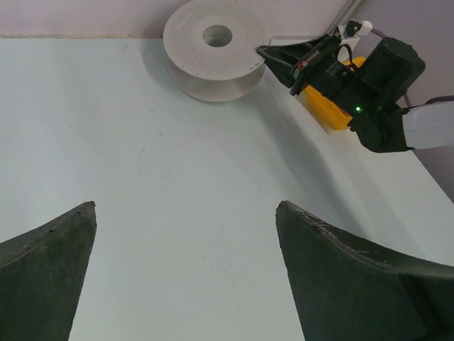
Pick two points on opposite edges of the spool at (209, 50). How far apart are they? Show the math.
Real size ≈ 16.0 cm
Endpoints: (166, 50), (255, 50)
Apparent size = 255 - 166 = 89 px
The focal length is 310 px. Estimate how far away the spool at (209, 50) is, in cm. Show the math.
Distance = focal length * real size / apparent size = 310 * 16.0 / 89 = 55.7 cm
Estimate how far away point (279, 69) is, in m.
0.53
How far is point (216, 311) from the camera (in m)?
0.40
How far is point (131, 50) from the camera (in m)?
0.62
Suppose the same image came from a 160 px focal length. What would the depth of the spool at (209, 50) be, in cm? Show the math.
Distance = focal length * real size / apparent size = 160 * 16.0 / 89 = 28.8 cm
